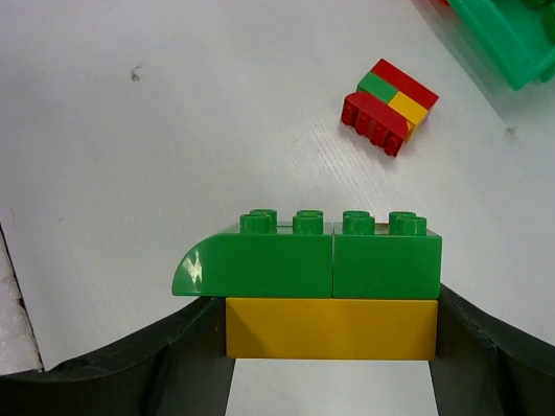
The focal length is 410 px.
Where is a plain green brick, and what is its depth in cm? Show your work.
Position in the image: (372, 84)
Edges: (362, 79), (391, 98)
Apparent size = √((391 − 362)² + (98 − 79)²) = 35 px
Real size ≈ 3.0 cm
Depth = focal length × real size ÷ apparent size = 410 × 3.0 ÷ 35 = 35.1 cm
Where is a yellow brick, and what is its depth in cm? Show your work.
Position in the image: (268, 327)
Edges: (226, 327), (434, 330)
Apparent size = √((434 − 226)² + (330 − 327)²) = 208 px
Real size ≈ 6.3 cm
Depth = focal length × real size ÷ apparent size = 410 × 6.3 ÷ 208 = 12.4 cm
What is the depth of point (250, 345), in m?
0.124
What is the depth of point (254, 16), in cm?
40.8
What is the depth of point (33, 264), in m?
0.313
